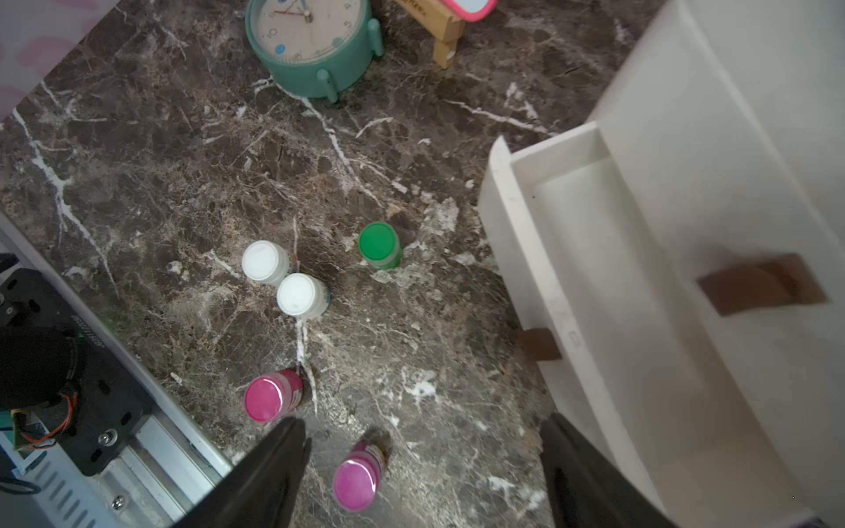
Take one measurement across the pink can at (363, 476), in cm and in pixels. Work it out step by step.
Actual size ≈ 3.2 cm
Opposite edges: (342, 460), (379, 488)
Apparent size = √((379 − 342)² + (488 − 460)²) = 46 px
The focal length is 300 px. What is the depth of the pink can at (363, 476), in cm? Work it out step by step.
Distance from the camera = focal length × actual size ÷ apparent size = 300 × 3.2 ÷ 46 = 20.9 cm
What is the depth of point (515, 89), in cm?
29.9
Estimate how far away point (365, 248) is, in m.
0.25
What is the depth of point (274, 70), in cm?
28.9
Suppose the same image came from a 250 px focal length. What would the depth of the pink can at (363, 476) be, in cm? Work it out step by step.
Distance from the camera = focal length × actual size ÷ apparent size = 250 × 3.2 ÷ 46 = 17.4 cm
